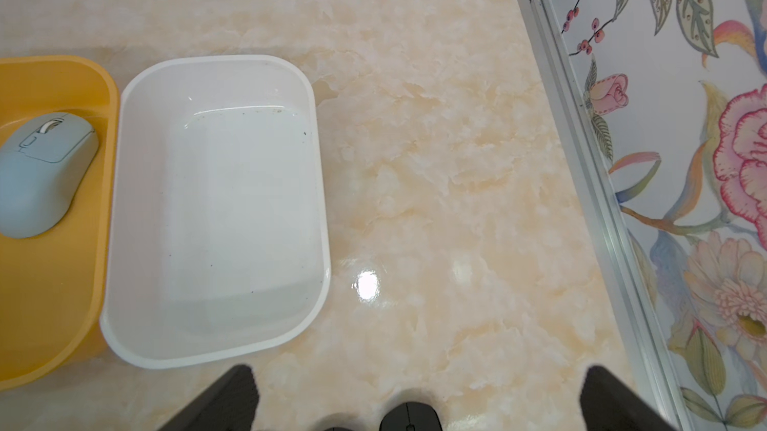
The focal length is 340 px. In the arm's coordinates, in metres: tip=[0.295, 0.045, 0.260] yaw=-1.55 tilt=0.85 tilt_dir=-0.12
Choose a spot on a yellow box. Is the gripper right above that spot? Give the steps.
Yellow box: pixel (21, 291)
Where the gripper would land: (380, 353)
Gap right in the picture ~ -0.310 m
Gap up in the picture ~ 0.045 m
Picture right, in the arm's axes = (cos(yaw), sin(yaw)) = (cos(-1.55), sin(-1.55)) = (0.021, -1.000)
Picture up, in the arm's axes = (-sin(yaw), cos(yaw)) = (1.000, 0.021)
Move = gap right * picture right + gap up * picture up = -0.310 * (0.021, -1.000) + 0.045 * (1.000, 0.021) = (0.038, 0.311) m
Goal = tip + move = (0.295, 0.045) + (0.038, 0.311) = (0.333, 0.356) m
Length of the move = sqrt(0.038**2 + 0.311**2) = 0.313 m
Lined up (within 0.02 m)? 0.313 >= 0.02, so no
